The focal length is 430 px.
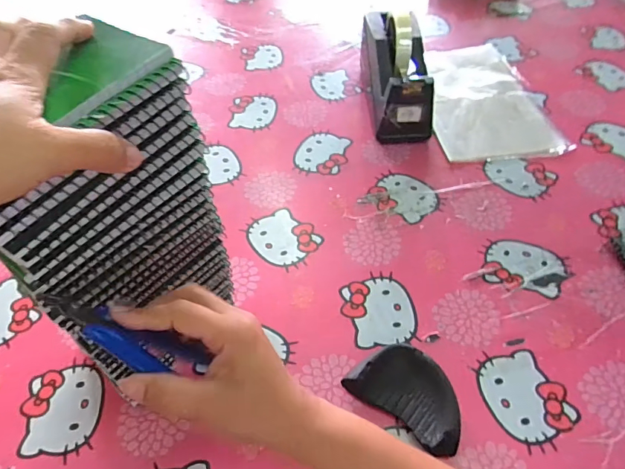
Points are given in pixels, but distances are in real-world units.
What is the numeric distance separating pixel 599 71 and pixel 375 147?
416mm

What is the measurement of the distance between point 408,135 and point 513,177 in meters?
0.144

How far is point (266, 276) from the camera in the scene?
48.4 centimetres

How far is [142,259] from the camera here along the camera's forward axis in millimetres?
296

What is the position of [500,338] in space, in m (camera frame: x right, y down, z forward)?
(0.189, 0.105, 0.441)

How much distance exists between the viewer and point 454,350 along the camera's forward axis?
43.4 centimetres

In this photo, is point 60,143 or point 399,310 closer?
point 60,143

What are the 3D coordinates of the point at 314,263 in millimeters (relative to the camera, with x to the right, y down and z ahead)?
(2, 33, 491)

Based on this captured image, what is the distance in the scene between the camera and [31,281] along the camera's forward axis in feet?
0.777

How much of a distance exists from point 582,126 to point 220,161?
1.686 ft

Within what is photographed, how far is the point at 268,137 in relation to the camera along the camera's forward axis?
2.046 feet

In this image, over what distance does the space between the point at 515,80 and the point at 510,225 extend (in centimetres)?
30.6

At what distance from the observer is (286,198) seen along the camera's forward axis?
55.2 cm

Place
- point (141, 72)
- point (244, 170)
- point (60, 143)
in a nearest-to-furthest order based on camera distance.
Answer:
point (60, 143) → point (141, 72) → point (244, 170)

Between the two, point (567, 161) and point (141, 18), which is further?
point (141, 18)

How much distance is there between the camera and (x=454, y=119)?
0.639m

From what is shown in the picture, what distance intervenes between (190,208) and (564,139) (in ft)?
1.792

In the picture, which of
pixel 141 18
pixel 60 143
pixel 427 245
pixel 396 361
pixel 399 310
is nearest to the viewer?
pixel 60 143

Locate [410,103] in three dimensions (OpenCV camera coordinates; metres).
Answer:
(0.126, -0.170, 0.562)

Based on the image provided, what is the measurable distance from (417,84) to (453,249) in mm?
213

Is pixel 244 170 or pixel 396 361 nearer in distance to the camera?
pixel 396 361

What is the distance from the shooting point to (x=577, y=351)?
432mm

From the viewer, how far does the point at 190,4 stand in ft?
2.911
